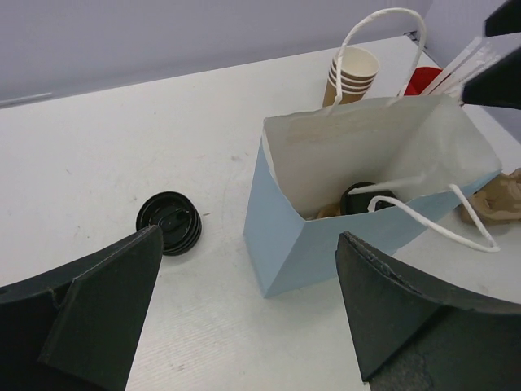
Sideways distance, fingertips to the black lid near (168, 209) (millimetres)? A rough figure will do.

left by 135

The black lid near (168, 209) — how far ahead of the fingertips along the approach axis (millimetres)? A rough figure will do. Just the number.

211

